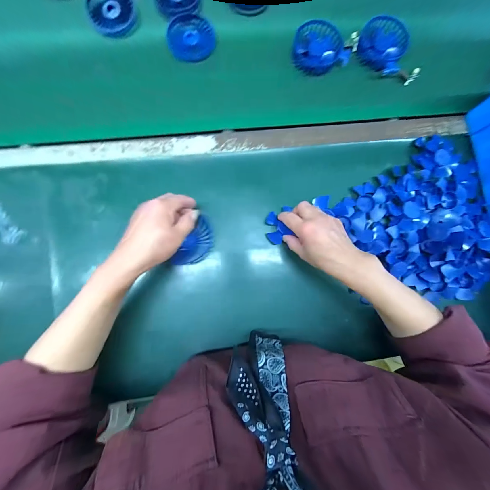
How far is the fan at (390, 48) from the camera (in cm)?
44.9
